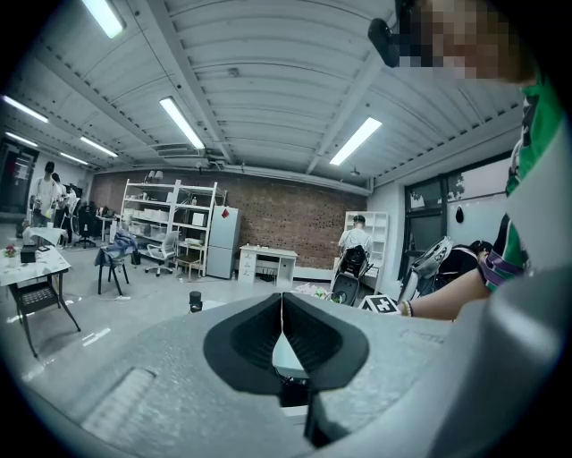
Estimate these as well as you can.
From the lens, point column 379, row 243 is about 2.73m away.
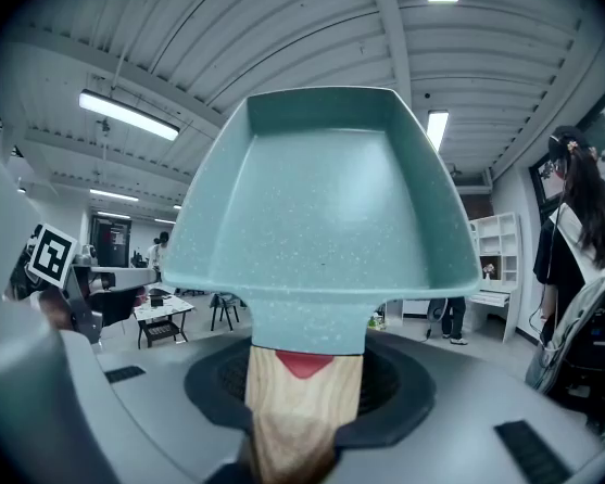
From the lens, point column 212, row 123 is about 1.61m away.
